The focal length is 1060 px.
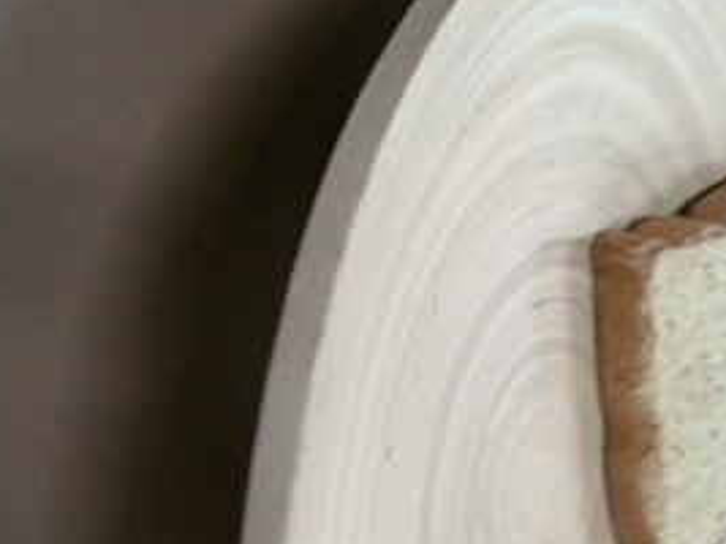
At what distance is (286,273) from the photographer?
0.713 ft

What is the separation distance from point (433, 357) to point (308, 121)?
56 millimetres

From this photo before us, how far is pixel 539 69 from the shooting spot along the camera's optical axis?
0.235 meters

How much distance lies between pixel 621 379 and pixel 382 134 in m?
0.162

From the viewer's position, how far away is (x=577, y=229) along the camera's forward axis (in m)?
0.279

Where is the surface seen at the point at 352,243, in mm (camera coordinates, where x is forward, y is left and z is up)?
(153, 1, 4)

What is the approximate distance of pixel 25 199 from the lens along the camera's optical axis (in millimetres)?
169

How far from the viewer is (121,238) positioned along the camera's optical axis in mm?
184

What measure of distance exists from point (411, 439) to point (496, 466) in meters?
0.045

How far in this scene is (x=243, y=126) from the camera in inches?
8.07

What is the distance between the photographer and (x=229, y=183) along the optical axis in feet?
0.664

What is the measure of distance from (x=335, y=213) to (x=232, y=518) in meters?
0.081

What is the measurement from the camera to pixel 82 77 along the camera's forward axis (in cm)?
17.6

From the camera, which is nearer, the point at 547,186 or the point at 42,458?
the point at 42,458

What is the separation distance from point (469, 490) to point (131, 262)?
0.346 feet

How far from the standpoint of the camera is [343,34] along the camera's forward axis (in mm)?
226

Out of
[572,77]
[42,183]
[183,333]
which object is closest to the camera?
[42,183]

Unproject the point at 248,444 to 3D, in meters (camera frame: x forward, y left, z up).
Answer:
(0.211, 0.023, -0.035)

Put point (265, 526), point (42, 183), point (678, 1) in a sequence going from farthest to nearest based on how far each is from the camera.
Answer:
point (678, 1) > point (42, 183) > point (265, 526)

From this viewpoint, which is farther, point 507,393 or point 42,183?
point 507,393

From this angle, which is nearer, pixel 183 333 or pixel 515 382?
pixel 183 333

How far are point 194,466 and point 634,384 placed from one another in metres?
0.143

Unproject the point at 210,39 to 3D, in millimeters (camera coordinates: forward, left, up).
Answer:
(197, 27, 41)
